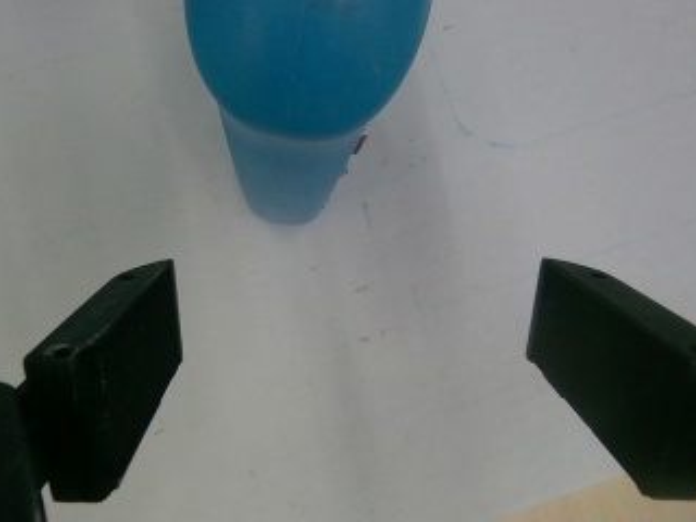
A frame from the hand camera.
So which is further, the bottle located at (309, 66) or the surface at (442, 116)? surface at (442, 116)
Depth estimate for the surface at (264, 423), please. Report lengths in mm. 245
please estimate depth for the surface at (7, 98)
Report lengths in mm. 231
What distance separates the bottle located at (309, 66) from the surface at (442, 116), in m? 0.190
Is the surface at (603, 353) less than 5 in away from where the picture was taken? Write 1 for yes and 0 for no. 1
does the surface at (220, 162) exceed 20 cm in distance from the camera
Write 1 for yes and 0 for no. 1
